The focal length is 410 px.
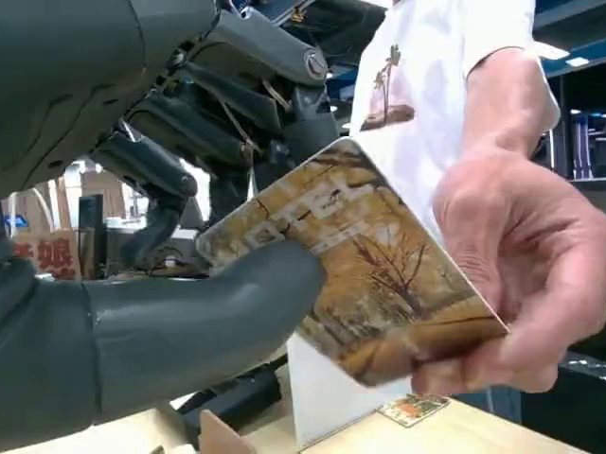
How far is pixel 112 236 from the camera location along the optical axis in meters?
1.157

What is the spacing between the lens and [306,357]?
1.459 feet

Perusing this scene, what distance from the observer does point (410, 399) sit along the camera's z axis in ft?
1.744

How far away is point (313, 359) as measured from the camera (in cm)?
45.0

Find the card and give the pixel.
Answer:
[355, 270]

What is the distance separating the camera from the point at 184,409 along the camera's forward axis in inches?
19.33
